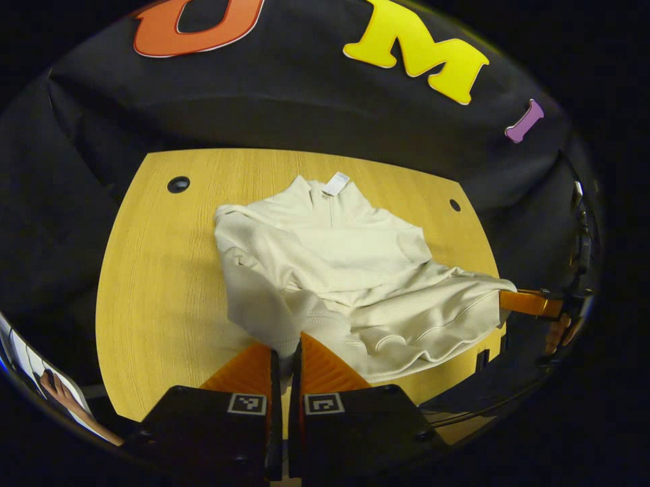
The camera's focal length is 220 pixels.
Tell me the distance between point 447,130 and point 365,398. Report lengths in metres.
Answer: 0.709 m
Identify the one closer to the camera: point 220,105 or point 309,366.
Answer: Point 309,366
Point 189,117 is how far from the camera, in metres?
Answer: 0.341 m
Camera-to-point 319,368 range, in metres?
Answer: 0.097 m
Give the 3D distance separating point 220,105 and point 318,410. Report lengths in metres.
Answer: 0.541 m
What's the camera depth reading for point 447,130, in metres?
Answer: 0.484 m
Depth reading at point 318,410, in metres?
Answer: 0.055 m
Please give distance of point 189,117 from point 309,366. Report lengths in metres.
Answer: 0.554 m
